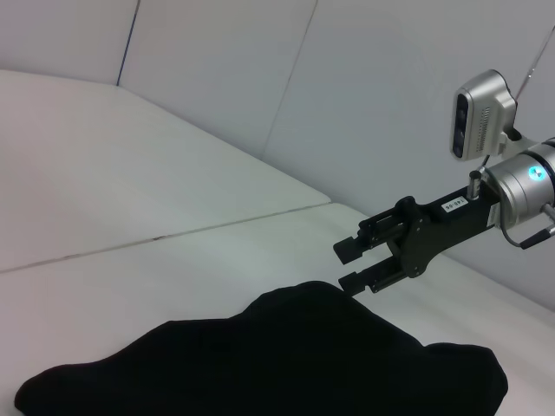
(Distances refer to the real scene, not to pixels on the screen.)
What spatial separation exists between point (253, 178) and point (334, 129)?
167mm

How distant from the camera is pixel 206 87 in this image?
3.286ft

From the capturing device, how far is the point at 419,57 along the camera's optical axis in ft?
2.658

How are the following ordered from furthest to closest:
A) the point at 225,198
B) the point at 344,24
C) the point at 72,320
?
the point at 344,24, the point at 225,198, the point at 72,320

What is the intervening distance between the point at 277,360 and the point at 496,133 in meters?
0.282

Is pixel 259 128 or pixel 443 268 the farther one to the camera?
pixel 259 128

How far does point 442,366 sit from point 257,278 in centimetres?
19.0

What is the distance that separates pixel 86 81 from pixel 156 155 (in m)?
0.369

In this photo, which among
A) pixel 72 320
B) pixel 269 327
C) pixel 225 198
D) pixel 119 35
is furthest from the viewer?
pixel 119 35

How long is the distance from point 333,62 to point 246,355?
0.609m

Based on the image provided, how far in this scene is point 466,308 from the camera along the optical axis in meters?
0.659

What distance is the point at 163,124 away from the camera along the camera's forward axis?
955mm

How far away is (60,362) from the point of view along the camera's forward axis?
0.333 meters

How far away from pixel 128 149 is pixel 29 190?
0.239 metres

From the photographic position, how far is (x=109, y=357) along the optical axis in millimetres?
345

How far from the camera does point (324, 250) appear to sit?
0.674 meters

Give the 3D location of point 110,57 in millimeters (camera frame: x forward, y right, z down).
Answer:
(1049, -317, -303)

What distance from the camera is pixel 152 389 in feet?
1.083

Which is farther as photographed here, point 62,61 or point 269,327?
point 62,61

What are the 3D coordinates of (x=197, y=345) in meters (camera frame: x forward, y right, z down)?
(0.387, -0.054, 0.098)

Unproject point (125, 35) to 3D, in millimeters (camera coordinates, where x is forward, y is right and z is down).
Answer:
(1045, -287, -346)

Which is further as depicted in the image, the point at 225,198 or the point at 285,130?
the point at 285,130

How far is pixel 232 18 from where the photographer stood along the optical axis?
951 mm
